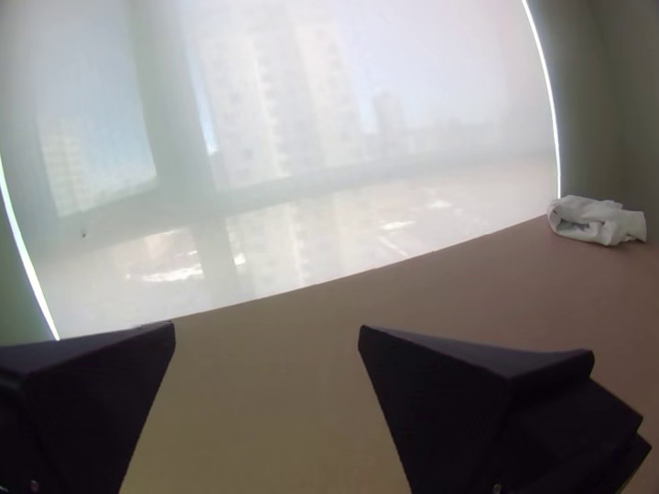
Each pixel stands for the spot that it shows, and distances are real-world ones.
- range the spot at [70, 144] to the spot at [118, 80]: 20.7 centimeters.
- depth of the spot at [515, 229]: 71.7 centimeters.
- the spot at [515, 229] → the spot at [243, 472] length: 78.2 centimeters.
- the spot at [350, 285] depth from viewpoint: 59.5 centimeters.
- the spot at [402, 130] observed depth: 81.9 centimeters.
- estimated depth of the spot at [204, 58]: 60.7 centimeters.
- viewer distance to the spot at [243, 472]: 23.8 centimeters.
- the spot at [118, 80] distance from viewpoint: 55.5 centimeters.
